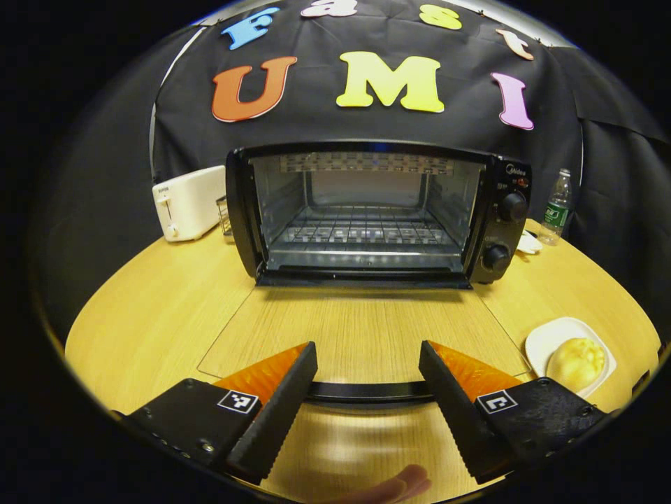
Which one is more distant from the lens: point (229, 114) or point (302, 411)? point (229, 114)
Estimate the camera's range to point (517, 351). Measure in inches. 5 in
What distance separates point (321, 314) from the camera? Measure in inches. 9 in
If I'm looking through this camera, how far away is point (411, 297)? Measure in inches. 9 in
What's the as-the-crow-flies distance from point (488, 274) to point (321, 314)? Measure in inches. 8 in
